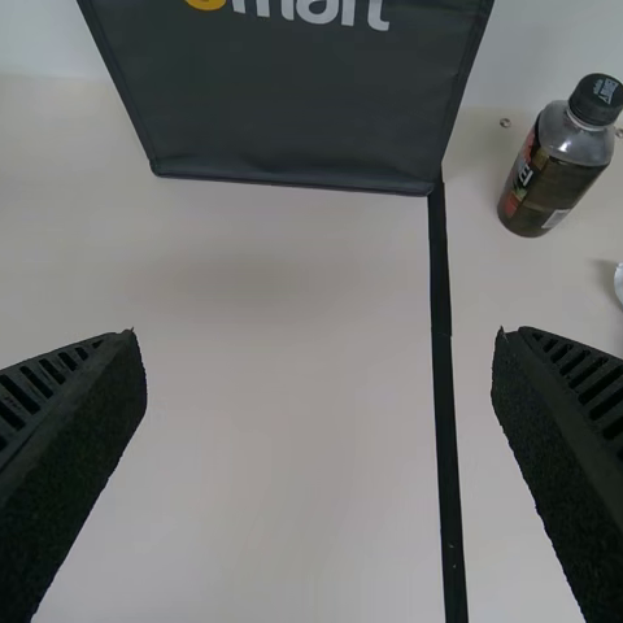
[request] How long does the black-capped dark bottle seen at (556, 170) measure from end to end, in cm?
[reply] 16.5 cm
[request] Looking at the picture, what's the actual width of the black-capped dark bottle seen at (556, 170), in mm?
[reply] 69 mm
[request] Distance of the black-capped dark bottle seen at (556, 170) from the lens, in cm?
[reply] 43.1 cm
